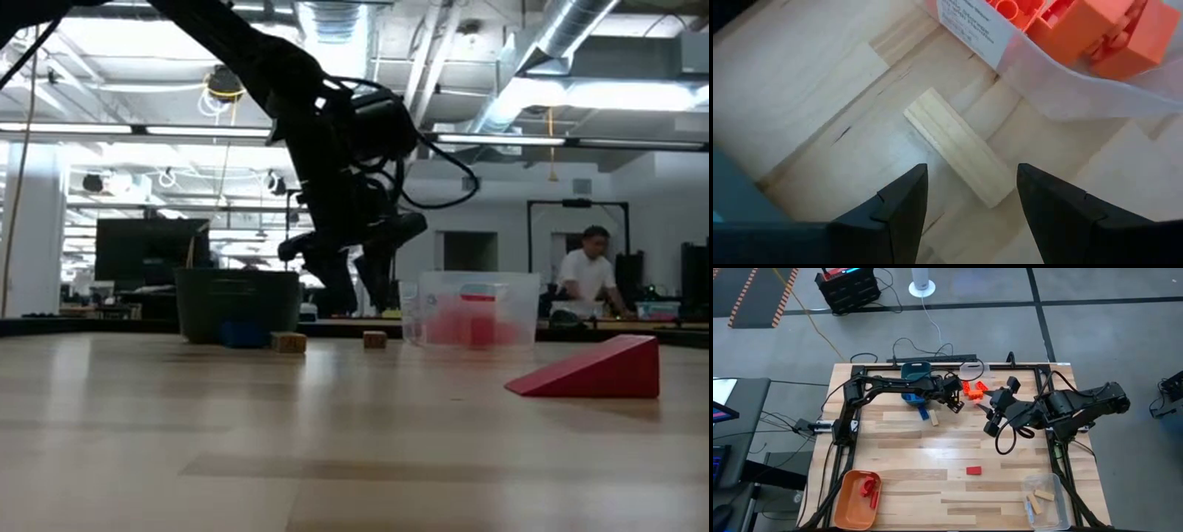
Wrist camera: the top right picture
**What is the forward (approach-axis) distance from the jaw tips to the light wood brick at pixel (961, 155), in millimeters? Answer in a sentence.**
For the fingertips to be even with the light wood brick at pixel (961, 155), the arm must advance 27 millimeters.

